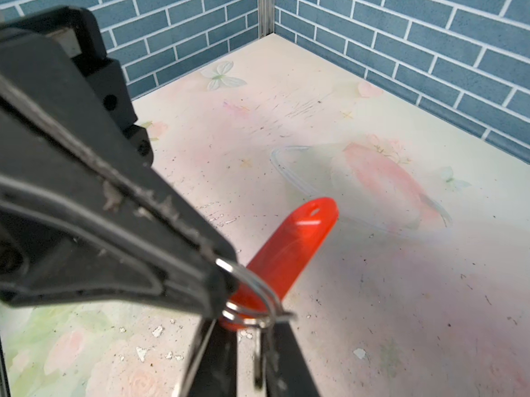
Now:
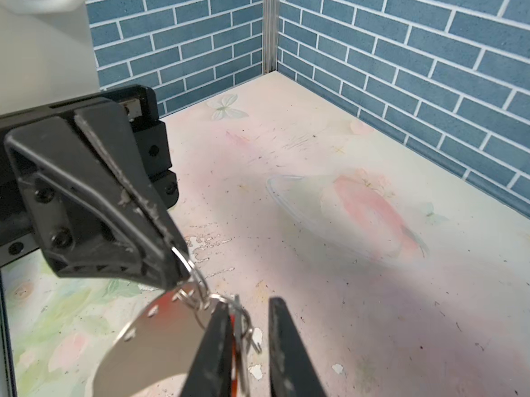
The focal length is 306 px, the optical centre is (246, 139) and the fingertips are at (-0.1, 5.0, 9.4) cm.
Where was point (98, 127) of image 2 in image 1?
[22, 79]
